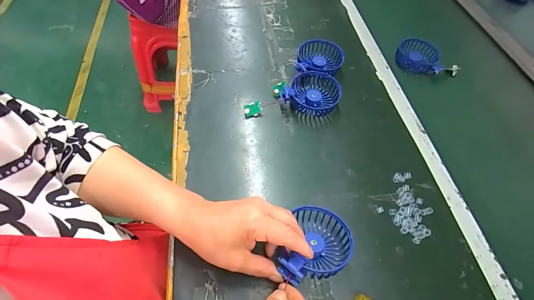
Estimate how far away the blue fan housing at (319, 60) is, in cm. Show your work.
Endpoints: (297, 57), (344, 57)
Actual span ≈ 9.4 cm
Span in pixels = 344 − 297 = 47 px
Focal length ≈ 260 px
Depth = focal length × actual span / span in pixels = 260 × 9.4 / 47 = 52.0 cm
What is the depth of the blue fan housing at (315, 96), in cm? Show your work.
Endpoints: (281, 94), (341, 94)
Actual span ≈ 11.0 cm
Span in pixels = 341 − 281 = 60 px
Depth = focal length × actual span / span in pixels = 260 × 11.0 / 60 = 47.7 cm
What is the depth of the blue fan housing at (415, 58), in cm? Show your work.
Endpoints: (395, 56), (440, 56)
Actual span ≈ 10.2 cm
Span in pixels = 440 − 395 = 45 px
Depth = focal length × actual span / span in pixels = 260 × 10.2 / 45 = 58.9 cm
